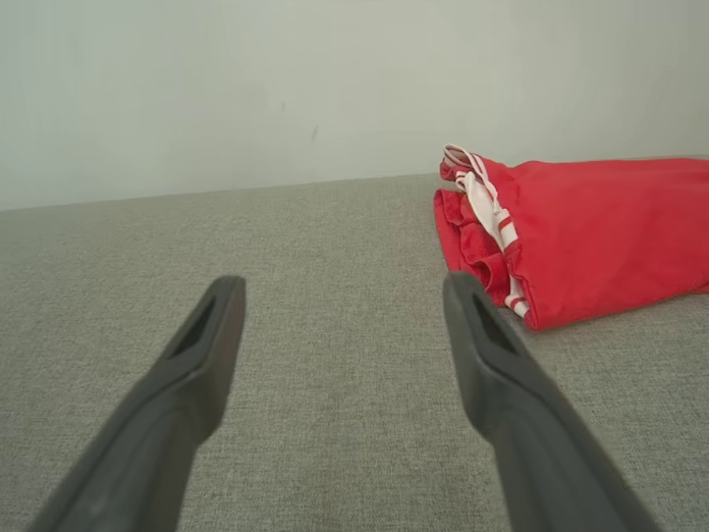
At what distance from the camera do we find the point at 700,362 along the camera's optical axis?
0.239 m

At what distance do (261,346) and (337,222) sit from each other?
133mm

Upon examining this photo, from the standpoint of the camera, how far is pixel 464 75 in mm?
538

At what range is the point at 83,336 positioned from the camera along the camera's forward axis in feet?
0.966

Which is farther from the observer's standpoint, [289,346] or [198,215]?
[198,215]

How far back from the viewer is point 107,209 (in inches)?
17.64

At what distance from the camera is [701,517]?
0.187 m

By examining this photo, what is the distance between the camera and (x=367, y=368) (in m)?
0.254

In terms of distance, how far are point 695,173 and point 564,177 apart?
0.084 m

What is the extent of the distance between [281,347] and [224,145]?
0.395 metres

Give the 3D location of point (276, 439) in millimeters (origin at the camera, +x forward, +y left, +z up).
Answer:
(229, 35, -77)

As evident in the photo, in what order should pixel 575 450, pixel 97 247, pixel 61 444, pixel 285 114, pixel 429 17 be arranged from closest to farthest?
pixel 575 450
pixel 61 444
pixel 97 247
pixel 429 17
pixel 285 114

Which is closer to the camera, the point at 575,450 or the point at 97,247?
the point at 575,450

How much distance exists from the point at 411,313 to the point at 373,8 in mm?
370

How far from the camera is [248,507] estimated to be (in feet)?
0.679

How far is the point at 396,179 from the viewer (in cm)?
44.2

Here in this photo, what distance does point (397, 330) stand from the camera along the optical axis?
10.69 inches

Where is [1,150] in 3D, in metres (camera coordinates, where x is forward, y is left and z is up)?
(0.615, 0.443, 0.145)

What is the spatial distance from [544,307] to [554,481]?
19.4cm

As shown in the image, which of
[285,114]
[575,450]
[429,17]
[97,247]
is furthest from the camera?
[285,114]

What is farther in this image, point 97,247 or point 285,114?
point 285,114

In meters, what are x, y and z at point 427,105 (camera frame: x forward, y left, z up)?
(0.558, -0.083, 0.183)

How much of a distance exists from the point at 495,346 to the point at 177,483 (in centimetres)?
5.5
